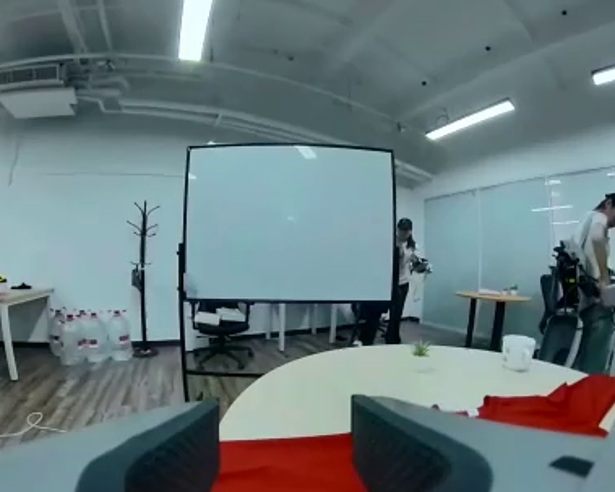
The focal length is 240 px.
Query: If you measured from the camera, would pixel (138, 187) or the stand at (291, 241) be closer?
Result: The stand at (291, 241).
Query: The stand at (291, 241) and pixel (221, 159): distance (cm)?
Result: 60.6 cm.
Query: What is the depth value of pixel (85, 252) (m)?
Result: 2.159 m.
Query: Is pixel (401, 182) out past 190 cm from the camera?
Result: Yes.
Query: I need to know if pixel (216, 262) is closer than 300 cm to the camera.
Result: Yes.
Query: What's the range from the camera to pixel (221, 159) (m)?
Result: 1.305 m.
